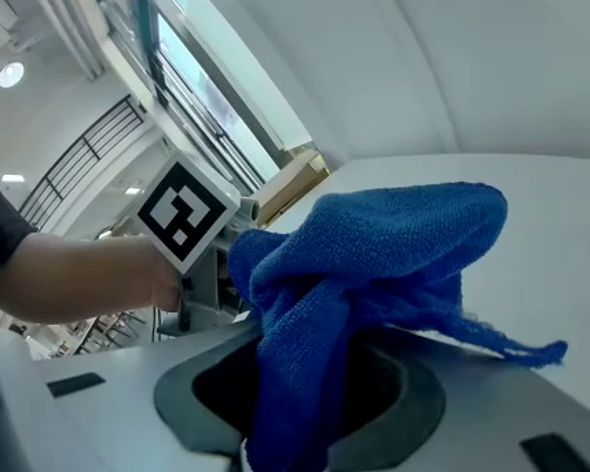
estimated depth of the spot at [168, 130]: 324 cm.
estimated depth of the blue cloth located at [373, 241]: 7 cm.
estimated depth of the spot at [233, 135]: 193 cm.
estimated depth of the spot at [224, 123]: 184 cm.
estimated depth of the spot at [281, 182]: 64 cm.
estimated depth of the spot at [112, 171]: 360 cm.
